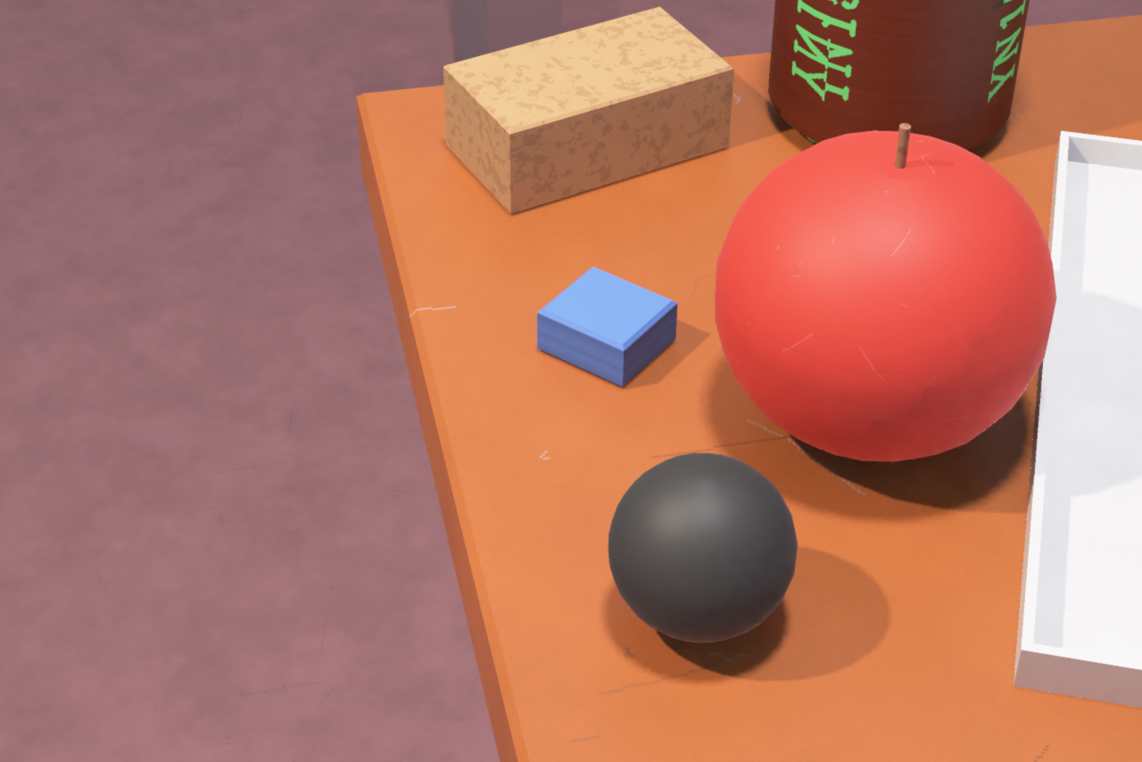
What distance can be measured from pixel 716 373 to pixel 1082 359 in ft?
0.30

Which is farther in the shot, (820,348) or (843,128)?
(843,128)

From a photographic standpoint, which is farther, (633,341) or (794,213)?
(633,341)

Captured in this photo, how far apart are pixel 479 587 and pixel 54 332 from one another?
1.66 m

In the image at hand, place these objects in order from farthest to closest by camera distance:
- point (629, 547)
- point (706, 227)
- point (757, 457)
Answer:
point (706, 227), point (757, 457), point (629, 547)

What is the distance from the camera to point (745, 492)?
16.44 inches

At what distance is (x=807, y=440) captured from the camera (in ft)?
1.53

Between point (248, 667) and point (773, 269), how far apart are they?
1.31 metres

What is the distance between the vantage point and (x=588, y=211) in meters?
0.56

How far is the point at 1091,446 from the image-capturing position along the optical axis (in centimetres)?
48.3

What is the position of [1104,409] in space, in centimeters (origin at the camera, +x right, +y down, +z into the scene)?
(12.9, 0.7, 49.4)

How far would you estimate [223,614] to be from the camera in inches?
68.49

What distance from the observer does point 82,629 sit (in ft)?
5.66

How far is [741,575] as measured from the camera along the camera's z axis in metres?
0.41

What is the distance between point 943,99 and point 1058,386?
0.331 feet

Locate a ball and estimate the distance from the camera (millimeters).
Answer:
[702, 547], 411 millimeters

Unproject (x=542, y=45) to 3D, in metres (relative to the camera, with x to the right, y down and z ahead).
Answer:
(-0.008, -0.095, 0.578)

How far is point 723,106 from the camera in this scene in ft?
1.89
